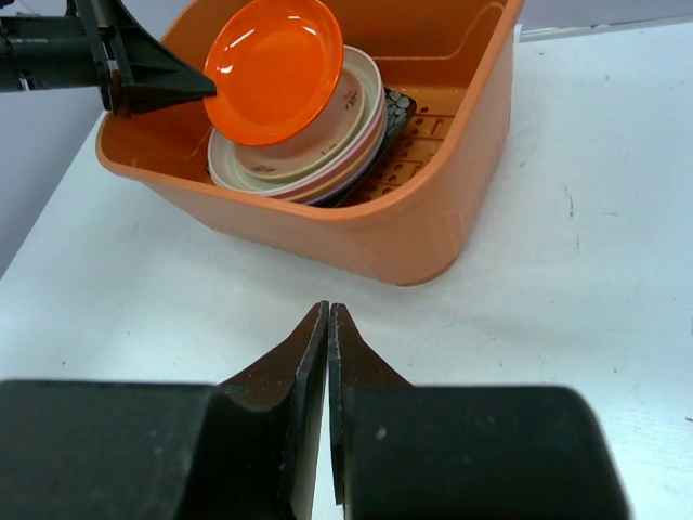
the spot at [665, 353] camera distance:
31.2 cm
range to the spot at [292, 291]:
46.0 cm
the spot at [263, 104] compared to the spot at [91, 485], nearer:
The spot at [91, 485]
viewer distance to the spot at [68, 52]:
35.1 cm
the spot at [373, 268] camera depth:
37.5 cm
the spot at [277, 230] z distance from camera:
37.7 cm
